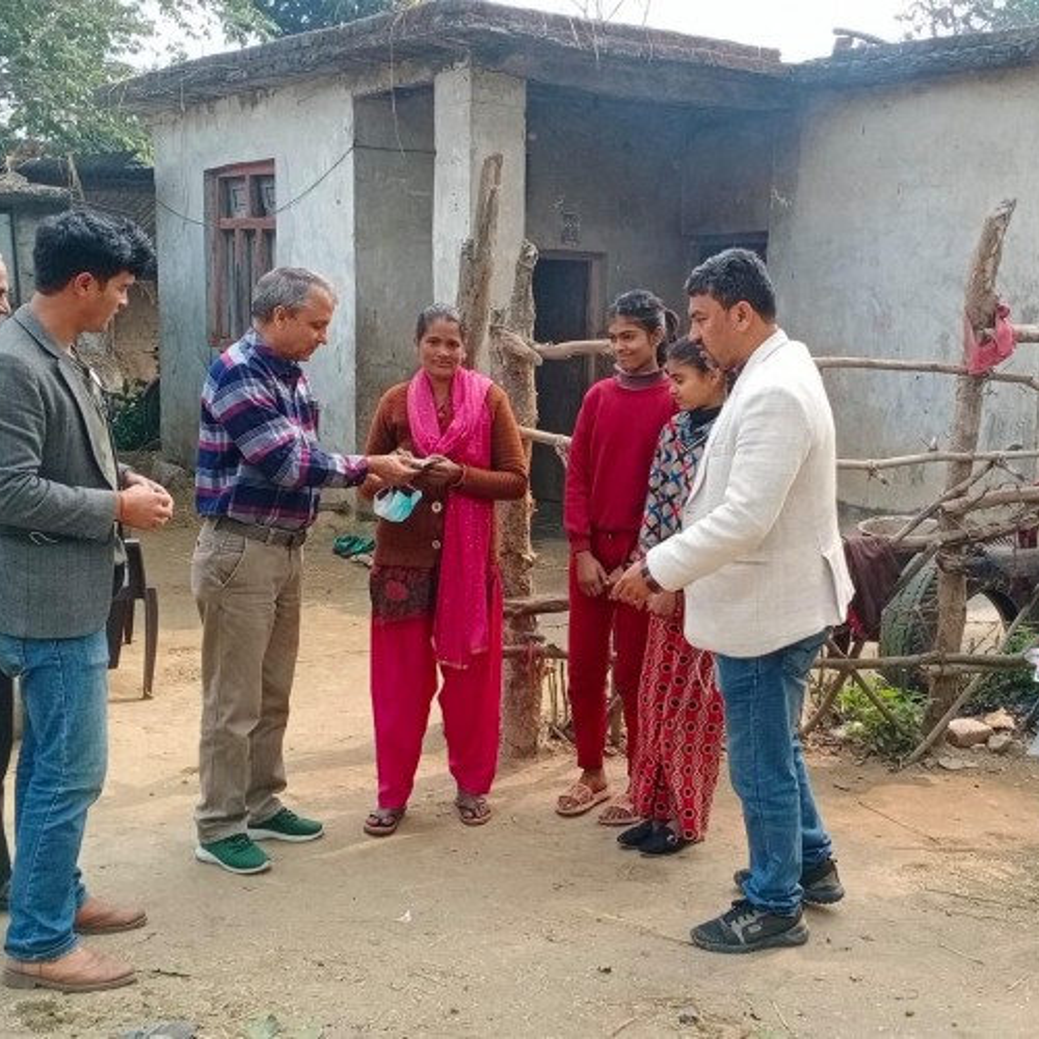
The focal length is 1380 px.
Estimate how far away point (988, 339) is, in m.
5.031
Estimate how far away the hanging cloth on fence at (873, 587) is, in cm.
530.5
